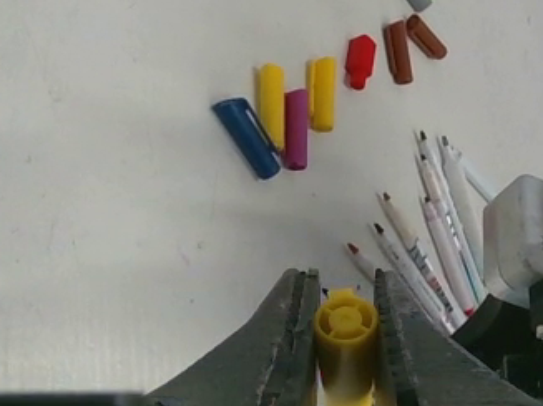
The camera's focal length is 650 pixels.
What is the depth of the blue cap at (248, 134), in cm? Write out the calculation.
True size ≈ 4.0 cm
Edges: (226, 100), (275, 173)
Apparent size = √((275 - 226)² + (173 - 100)²) = 88 px
Depth = focal length · true size / apparent size = 650 · 4.0 / 88 = 29.5 cm
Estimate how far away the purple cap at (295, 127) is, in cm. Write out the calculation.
True size ≈ 4.1 cm
Edges: (294, 169), (297, 90)
Apparent size = √((297 - 294)² + (169 - 90)²) = 79 px
Depth = focal length · true size / apparent size = 650 · 4.1 / 79 = 33.7 cm
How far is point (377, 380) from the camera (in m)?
0.119
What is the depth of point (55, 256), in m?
0.223
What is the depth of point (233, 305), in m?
0.283
